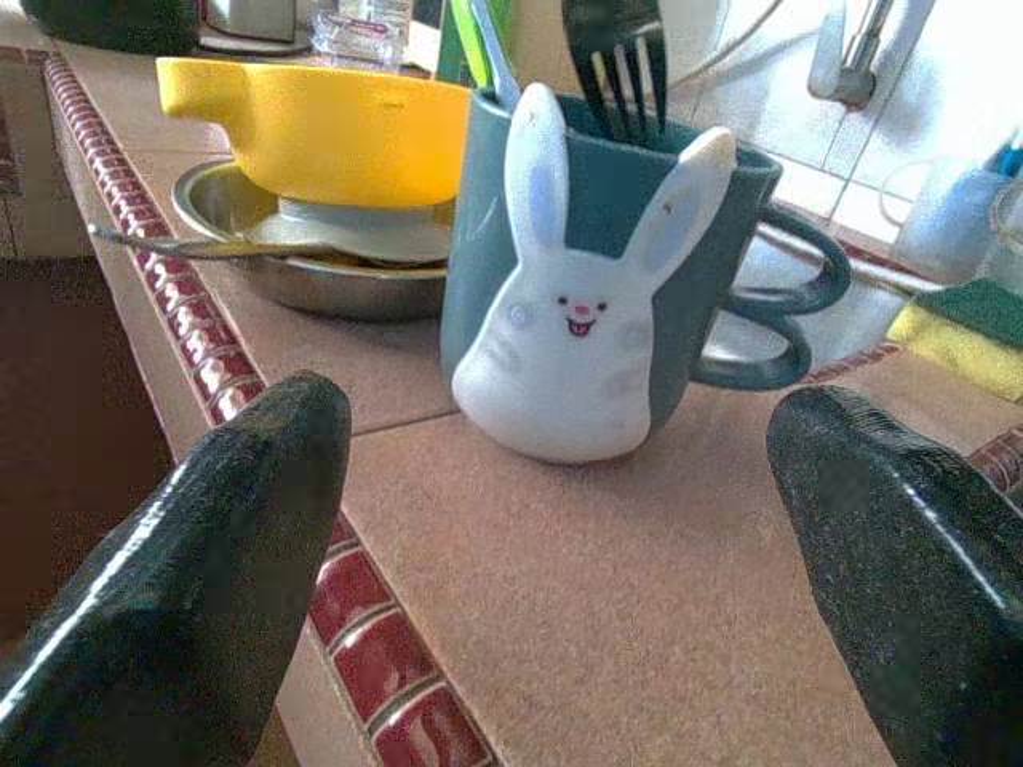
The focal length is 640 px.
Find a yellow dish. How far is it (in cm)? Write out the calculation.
Pixel: (331, 136)
Endpoints: (302, 200), (314, 67)
Apparent size = sqrt((314 - 302)**2 + (200 - 67)**2) = 134 px
Physical size ~ 4.8 cm
Distance from the camera = focal length * physical size / apparent size = 640 * 4.8 / 134 = 22.9 cm
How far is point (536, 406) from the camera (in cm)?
17.1
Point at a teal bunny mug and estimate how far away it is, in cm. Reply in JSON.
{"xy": [573, 216], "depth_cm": 14.3}
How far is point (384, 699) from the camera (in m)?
0.125
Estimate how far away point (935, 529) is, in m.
0.062
